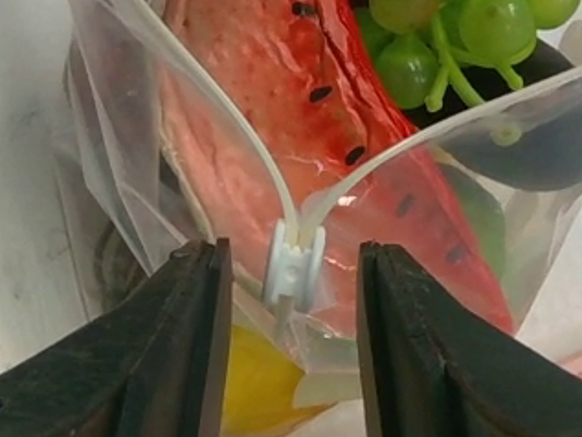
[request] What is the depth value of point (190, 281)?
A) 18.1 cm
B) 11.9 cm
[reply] B) 11.9 cm
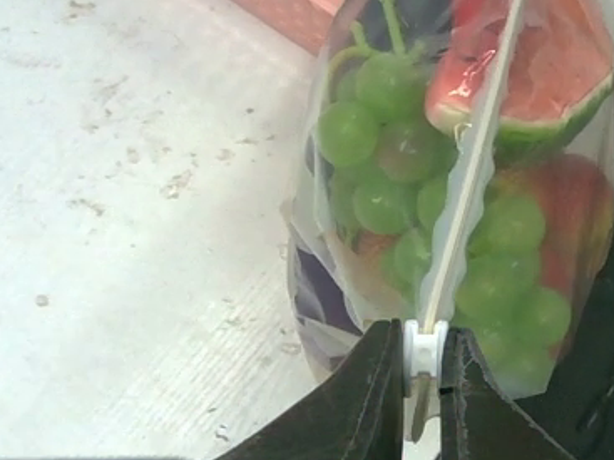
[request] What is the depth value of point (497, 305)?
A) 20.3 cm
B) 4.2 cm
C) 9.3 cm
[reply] A) 20.3 cm
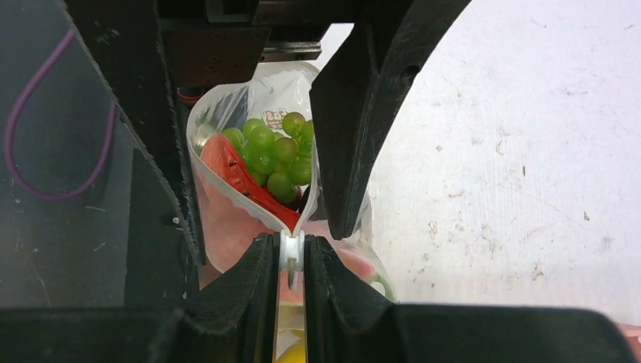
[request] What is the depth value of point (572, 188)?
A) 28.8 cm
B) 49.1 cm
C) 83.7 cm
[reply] B) 49.1 cm
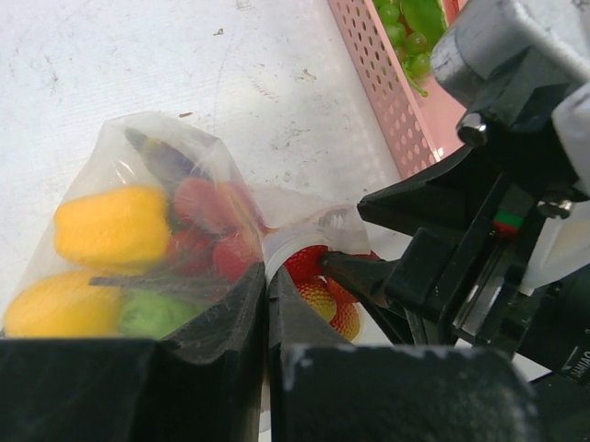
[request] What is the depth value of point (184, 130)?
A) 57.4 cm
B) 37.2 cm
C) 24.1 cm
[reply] B) 37.2 cm
